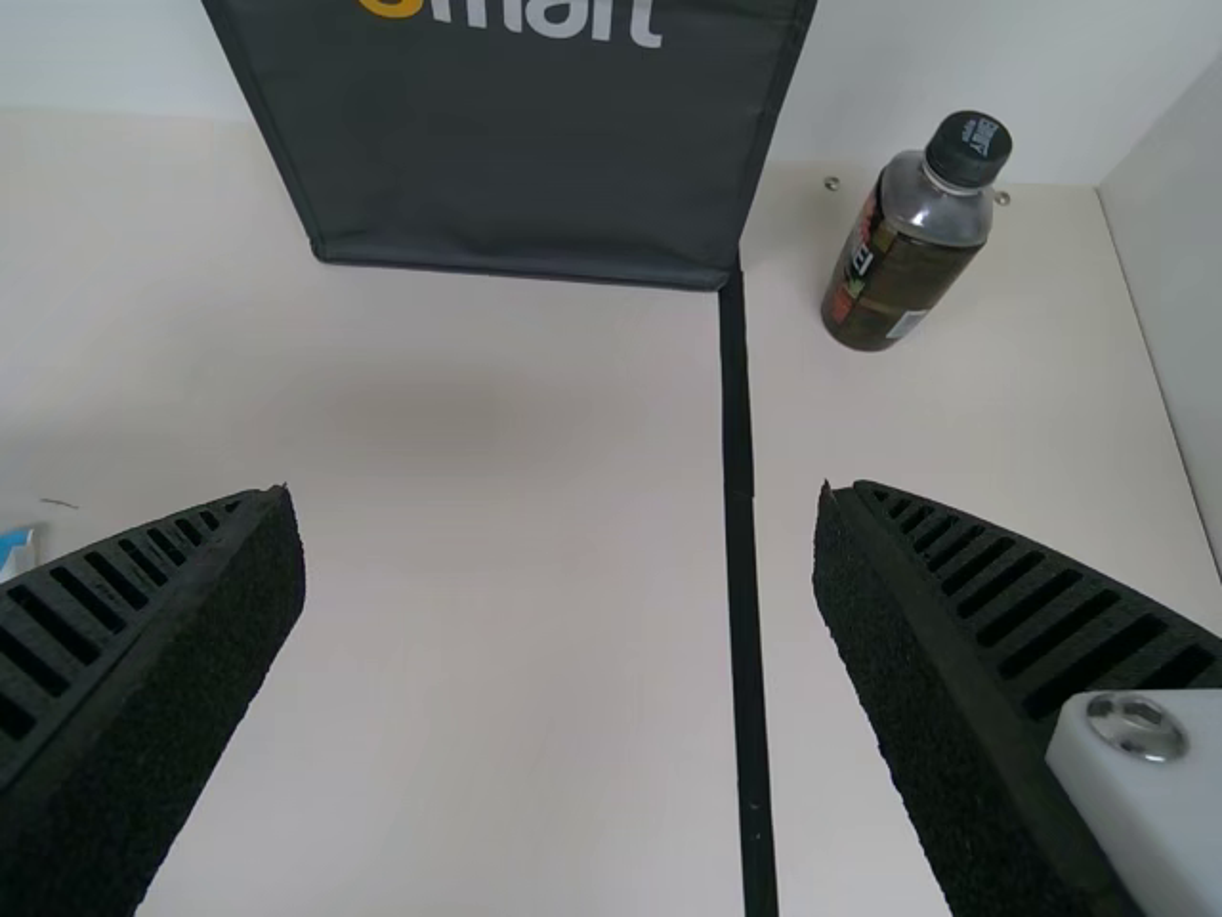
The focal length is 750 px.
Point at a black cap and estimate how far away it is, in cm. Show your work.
Location: (969, 149)
Endpoints: (947, 183), (990, 118)
Size in pixels = √((990 - 947)² + (183 - 118)²) = 78 px
Real size ≈ 3.9 cm
Distance = focal length · real size / size in pixels = 750 · 3.9 / 78 = 37.5 cm
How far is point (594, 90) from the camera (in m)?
0.404
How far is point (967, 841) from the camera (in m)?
0.069
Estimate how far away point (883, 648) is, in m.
0.089
